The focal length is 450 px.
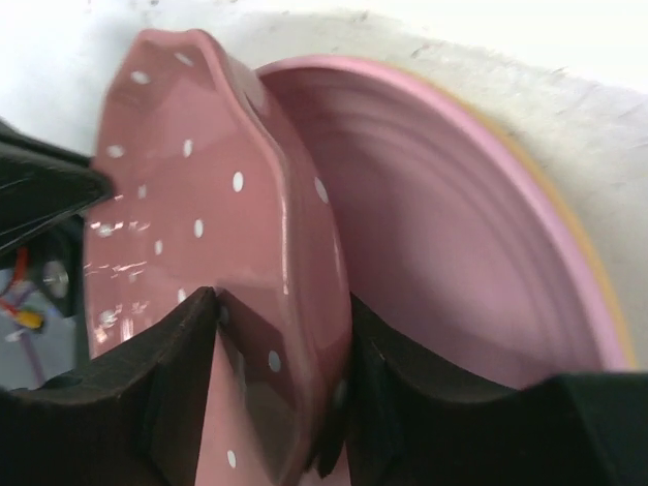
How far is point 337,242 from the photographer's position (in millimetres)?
120

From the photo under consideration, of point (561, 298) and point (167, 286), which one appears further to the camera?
point (167, 286)

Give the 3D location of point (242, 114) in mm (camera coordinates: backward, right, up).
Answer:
(-115, -21, 34)

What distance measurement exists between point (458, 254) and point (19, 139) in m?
0.197

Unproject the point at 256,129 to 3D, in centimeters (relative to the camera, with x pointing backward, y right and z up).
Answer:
(-11.3, -1.7, 2.9)

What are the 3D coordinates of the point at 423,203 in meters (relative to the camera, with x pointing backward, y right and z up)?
(-0.146, 0.031, 0.013)

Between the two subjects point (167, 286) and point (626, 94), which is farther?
point (167, 286)

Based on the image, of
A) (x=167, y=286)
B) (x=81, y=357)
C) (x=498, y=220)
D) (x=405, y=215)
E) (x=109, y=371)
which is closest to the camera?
(x=109, y=371)

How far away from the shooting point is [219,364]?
0.472ft

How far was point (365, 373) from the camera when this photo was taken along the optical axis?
0.099 m

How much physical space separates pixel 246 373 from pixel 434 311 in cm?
6.4

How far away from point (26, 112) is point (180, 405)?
0.338 metres

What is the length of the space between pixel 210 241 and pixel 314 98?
0.199 ft

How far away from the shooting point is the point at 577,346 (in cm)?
12.3

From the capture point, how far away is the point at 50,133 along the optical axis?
0.309m

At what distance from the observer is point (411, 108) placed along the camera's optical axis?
13.5 centimetres

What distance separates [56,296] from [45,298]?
0.024 metres

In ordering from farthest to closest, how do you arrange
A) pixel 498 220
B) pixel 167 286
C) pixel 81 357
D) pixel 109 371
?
pixel 81 357
pixel 167 286
pixel 498 220
pixel 109 371

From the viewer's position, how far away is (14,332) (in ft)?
1.417

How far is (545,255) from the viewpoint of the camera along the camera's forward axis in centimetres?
12.4

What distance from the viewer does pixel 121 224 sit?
21.0cm

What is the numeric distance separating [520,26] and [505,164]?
41mm

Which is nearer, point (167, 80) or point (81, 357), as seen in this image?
point (167, 80)
